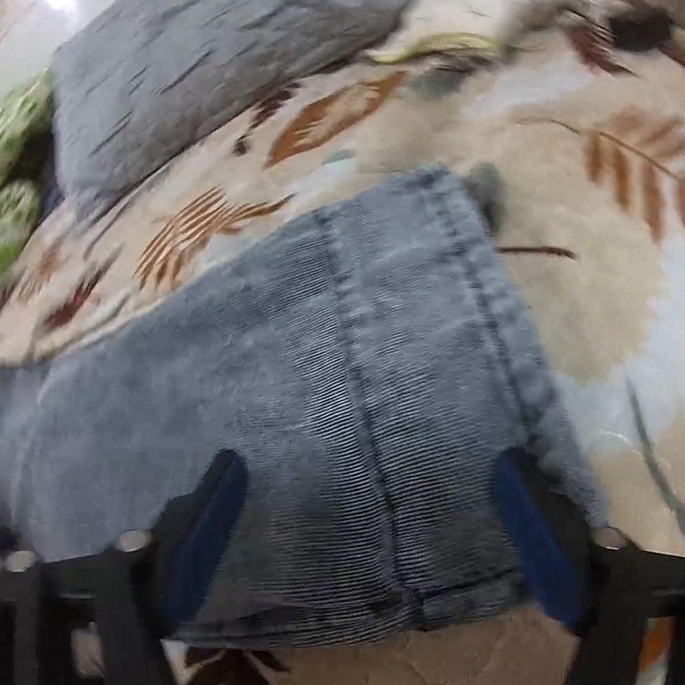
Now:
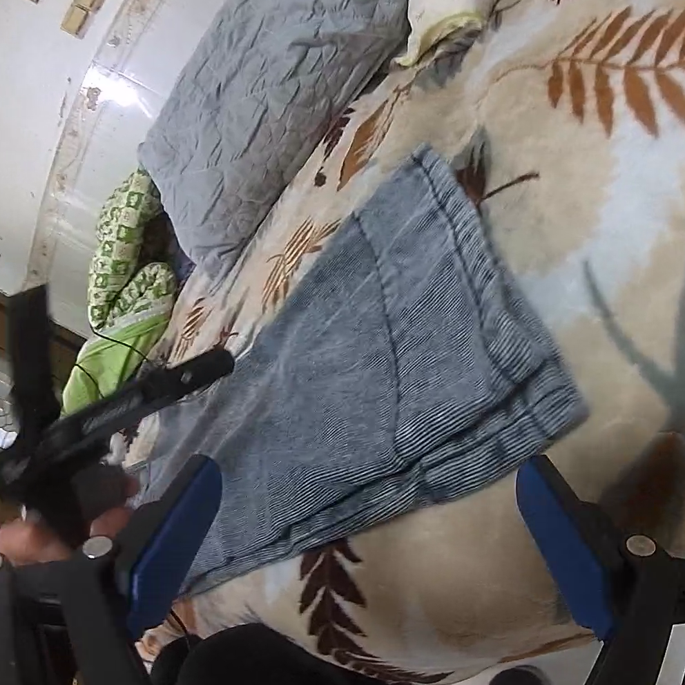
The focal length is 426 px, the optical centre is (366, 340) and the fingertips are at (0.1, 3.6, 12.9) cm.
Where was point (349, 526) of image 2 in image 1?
[293, 642]
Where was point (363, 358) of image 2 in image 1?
[314, 419]
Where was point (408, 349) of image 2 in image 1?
[393, 431]
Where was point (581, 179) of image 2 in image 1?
[626, 281]
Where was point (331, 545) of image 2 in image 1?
[248, 650]
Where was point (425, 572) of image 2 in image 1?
out of view
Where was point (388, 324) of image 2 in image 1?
[359, 383]
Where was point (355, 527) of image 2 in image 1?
[301, 644]
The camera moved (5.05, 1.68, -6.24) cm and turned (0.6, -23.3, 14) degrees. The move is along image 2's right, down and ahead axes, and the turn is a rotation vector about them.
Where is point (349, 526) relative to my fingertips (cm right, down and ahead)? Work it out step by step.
Match in image 1: (293, 642)
Lens distortion: large, but it mostly cancels out here
Corrected for the turn = (293, 642) rotated by (-0.6, 23.3, -14) degrees = (549, 651)
Parallax in x = 549 - 349 = 200 px
Pixels from centre = 549 - 366 = 183 px
Depth = (focal length * move right - pixels from centre * move ahead) / parallax = (426 * 5.05 - 183 * (-6.24)) / 200 = (2151.3 - (-1141.92)) / 200 = 3293.22 / 200 = 16.5 cm
Right of the camera: about -0.7 cm
Down from the camera: about 7.7 cm
Offset = (right, down, depth) - fingertips = (-0.7, 7.7, 16.5) - (0.1, 3.6, 12.9) = (-0.8, 4.1, 3.6) cm
If I closed now, would that point be between the fingertips? no
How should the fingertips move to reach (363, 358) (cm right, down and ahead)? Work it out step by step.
Match in image 1: (314, 419)
Lens distortion: small
Corrected for the turn = (314, 419) rotated by (-0.6, 23.3, -14) degrees = (512, 416)
Parallax in x = 512 - 363 = 149 px
Pixels from centre = 512 - 366 = 146 px
Depth = (focal length * move right - pixels from centre * move ahead) / parallax = (426 * 5.05 - 146 * (-6.24)) / 149 = (2151.3 - (-911.04)) / 149 = 3062.34 / 149 = 20.6 cm
Right of the camera = (x - centre x) * depth / focal length = (363 - 366) * 20.6 / 426 = -0.1 cm
Down from the camera = (y - centre y) * depth / focal length = (358 - 340) * 20.6 / 426 = 0.9 cm
Offset = (right, down, depth) - fingertips = (-0.1, 0.9, 20.6) - (0.1, 3.6, 12.9) = (-0.2, -2.7, 7.7) cm
If I closed now, would that point be between the fingertips? no
